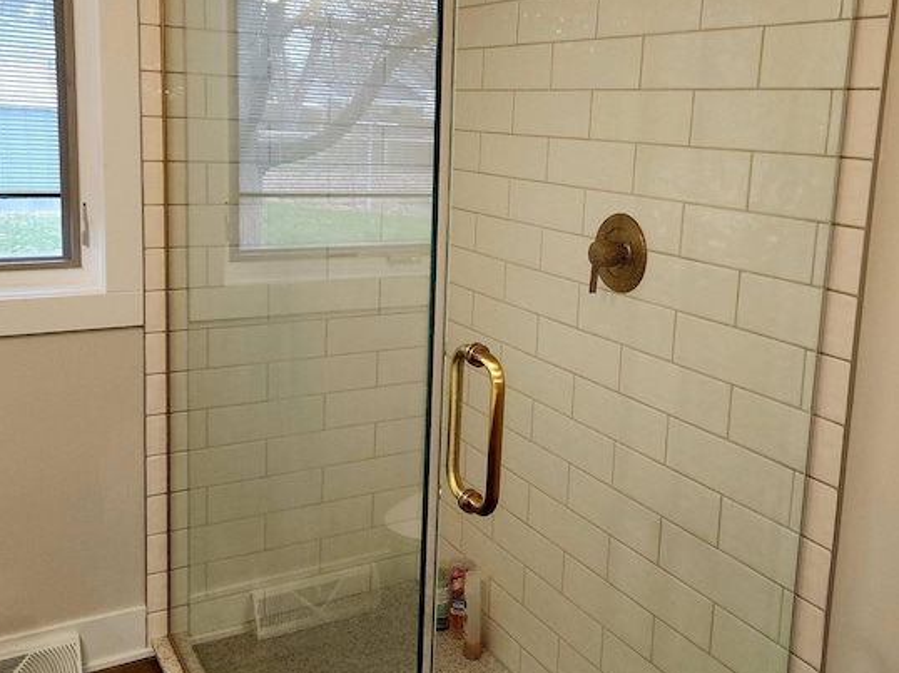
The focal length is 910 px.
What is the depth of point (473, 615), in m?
1.95
